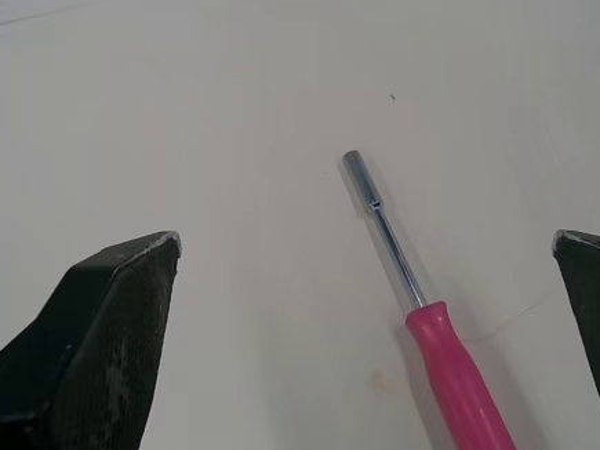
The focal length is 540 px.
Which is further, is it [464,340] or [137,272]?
[464,340]

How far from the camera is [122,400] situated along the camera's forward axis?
0.075 meters

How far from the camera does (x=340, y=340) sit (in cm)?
24.8

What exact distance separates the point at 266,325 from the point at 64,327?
0.190 m

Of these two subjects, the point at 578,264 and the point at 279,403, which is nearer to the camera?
the point at 578,264

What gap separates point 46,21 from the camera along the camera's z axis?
347mm

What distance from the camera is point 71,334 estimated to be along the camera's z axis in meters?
0.066

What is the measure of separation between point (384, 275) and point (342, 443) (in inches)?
3.02

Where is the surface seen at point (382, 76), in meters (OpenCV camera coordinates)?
(0.048, -0.086, 0.309)

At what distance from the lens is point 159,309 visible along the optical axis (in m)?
0.092

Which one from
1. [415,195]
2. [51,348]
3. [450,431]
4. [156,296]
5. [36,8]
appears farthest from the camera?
[36,8]

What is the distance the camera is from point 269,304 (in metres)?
0.257

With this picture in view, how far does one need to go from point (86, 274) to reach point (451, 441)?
19.5 cm

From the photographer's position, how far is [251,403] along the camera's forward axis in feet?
0.785

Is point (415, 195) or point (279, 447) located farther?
point (415, 195)

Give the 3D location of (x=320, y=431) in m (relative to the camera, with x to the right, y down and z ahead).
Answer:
(0.009, 0.087, 0.233)

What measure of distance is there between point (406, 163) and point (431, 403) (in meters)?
0.120

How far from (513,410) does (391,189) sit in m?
0.117

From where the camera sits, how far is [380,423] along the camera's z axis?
232 mm

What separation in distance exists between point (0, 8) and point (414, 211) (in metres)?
0.302

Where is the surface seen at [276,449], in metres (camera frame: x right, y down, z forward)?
(-0.010, 0.094, 0.231)

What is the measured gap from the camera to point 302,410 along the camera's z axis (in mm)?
237

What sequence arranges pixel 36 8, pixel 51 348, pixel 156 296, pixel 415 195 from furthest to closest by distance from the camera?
1. pixel 36 8
2. pixel 415 195
3. pixel 156 296
4. pixel 51 348
